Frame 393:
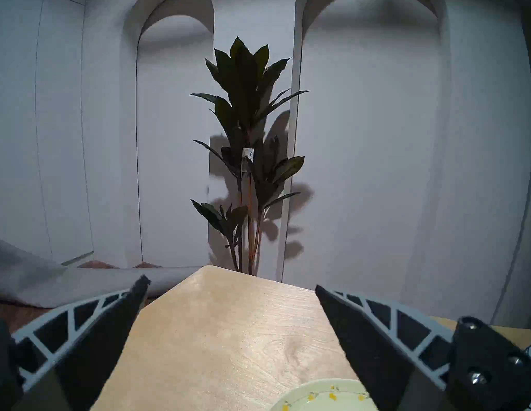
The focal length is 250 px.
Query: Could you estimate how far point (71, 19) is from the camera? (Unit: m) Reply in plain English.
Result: Maybe 1.5 m.
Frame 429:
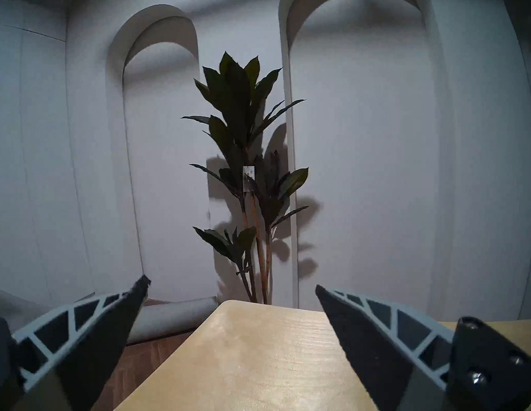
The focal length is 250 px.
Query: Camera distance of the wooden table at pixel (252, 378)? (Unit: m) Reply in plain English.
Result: Its depth is about 0.3 m.
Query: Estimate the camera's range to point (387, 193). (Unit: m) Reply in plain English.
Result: Around 1.4 m.
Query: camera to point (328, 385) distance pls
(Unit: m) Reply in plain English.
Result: Its depth is about 0.3 m.
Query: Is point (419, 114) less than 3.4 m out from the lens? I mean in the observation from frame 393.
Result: Yes
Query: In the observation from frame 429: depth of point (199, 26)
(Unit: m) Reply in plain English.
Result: Around 1.4 m.
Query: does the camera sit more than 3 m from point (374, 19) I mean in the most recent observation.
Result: No
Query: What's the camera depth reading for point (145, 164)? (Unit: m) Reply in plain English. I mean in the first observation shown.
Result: Estimated at 2.0 m.
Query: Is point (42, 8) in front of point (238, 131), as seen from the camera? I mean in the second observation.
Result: No
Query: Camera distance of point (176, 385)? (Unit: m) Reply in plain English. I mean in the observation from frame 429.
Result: I'd estimate 0.3 m.
